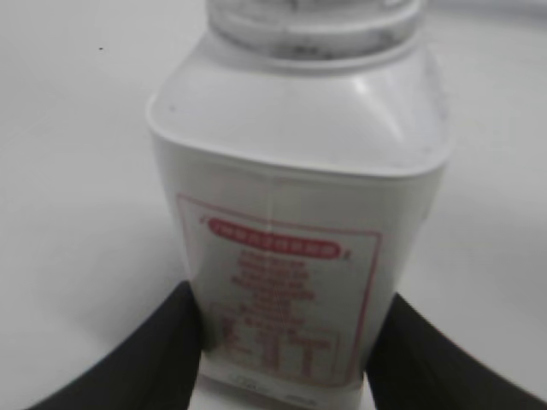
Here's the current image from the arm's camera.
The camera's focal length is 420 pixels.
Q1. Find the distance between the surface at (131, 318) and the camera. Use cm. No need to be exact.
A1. 14

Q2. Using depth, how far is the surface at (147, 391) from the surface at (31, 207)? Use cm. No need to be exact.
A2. 13

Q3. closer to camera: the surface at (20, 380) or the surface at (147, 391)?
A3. surface at (147, 391)

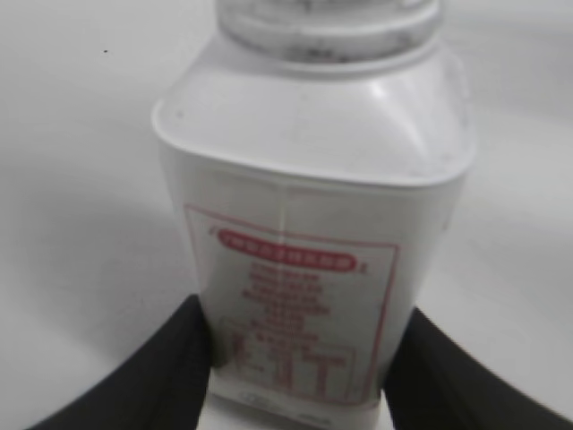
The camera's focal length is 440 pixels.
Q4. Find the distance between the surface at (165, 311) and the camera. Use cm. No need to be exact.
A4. 15

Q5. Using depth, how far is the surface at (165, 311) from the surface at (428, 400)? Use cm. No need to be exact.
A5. 9

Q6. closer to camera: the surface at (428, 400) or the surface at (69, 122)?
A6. surface at (428, 400)

